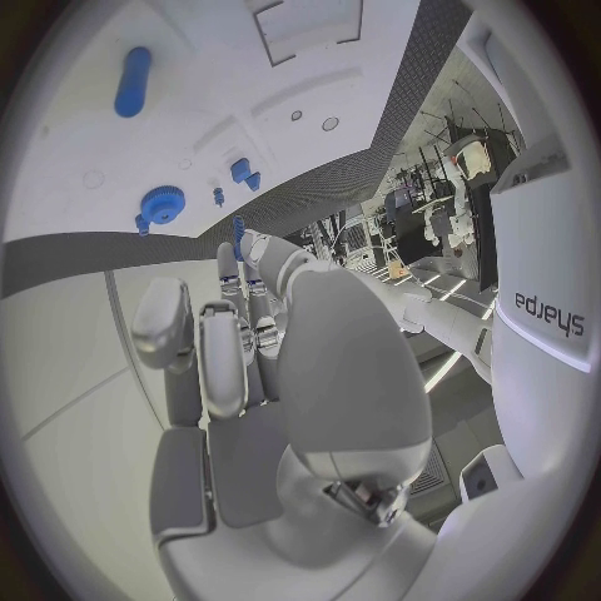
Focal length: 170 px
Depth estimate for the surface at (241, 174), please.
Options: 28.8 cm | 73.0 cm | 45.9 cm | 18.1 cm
18.1 cm
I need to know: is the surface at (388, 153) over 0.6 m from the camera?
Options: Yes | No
No
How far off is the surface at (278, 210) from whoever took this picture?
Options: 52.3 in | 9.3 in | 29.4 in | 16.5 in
16.5 in
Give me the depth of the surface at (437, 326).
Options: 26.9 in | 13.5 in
13.5 in
